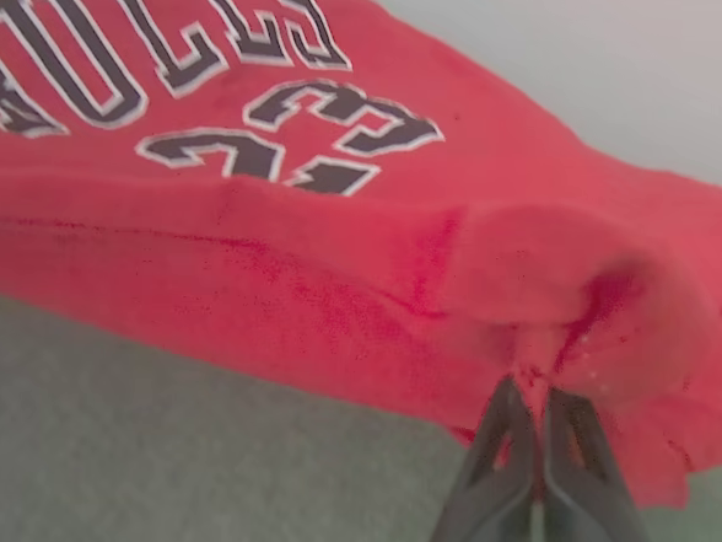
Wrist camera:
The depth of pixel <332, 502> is 18.1 centimeters.
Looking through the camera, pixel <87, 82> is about 27.6 centimeters away.
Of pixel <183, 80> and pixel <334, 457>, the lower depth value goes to pixel <334, 457>.
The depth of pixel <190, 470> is 19.3 centimeters.
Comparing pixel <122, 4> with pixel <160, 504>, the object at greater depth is pixel <122, 4>.
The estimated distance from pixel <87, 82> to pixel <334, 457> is 18.5 centimeters.
